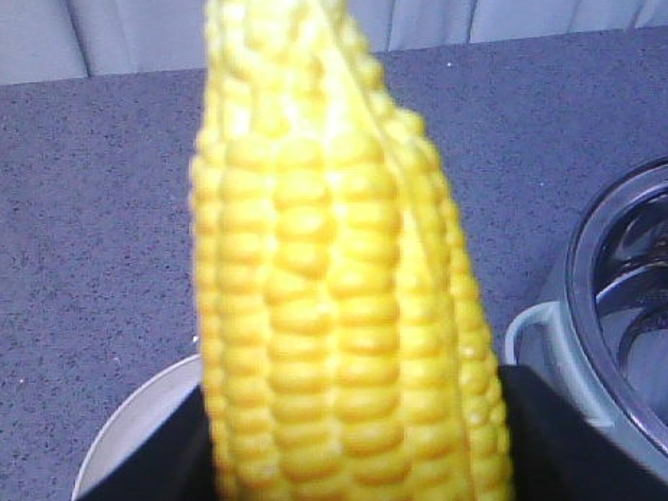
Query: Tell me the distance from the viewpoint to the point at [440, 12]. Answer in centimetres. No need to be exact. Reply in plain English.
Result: Relative to the camera, the point at [440, 12] sits at a depth of 68 cm.
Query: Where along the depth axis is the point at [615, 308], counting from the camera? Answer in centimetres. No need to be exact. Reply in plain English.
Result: From the viewpoint of this photo, the point at [615, 308] is 45 cm away.
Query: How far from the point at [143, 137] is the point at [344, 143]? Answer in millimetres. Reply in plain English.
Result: Between the point at [344, 143] and the point at [143, 137], the distance is 565 mm.
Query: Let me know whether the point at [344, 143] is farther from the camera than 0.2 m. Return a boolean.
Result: false
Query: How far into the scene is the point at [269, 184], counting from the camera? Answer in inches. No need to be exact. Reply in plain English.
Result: Looking through the camera, the point at [269, 184] is about 3 in away.
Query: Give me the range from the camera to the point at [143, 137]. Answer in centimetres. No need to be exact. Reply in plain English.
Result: In this image, the depth of the point at [143, 137] is roughly 62 cm.
